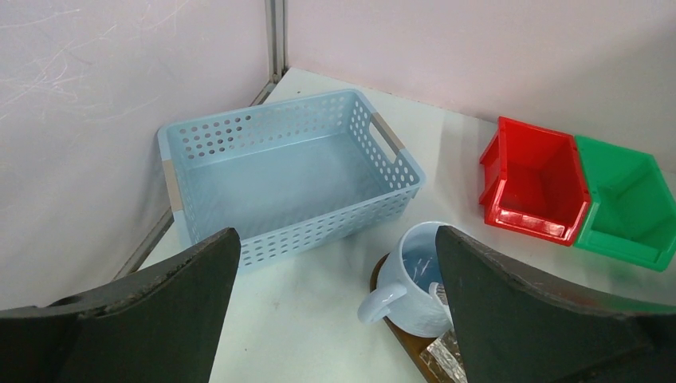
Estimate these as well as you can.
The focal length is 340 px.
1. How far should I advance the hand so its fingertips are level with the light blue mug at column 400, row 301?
0.053 metres
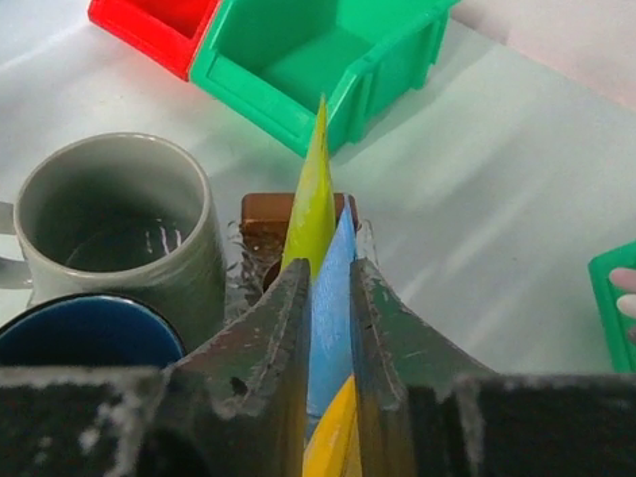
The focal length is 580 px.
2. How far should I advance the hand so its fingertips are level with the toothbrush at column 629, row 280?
0.082 metres
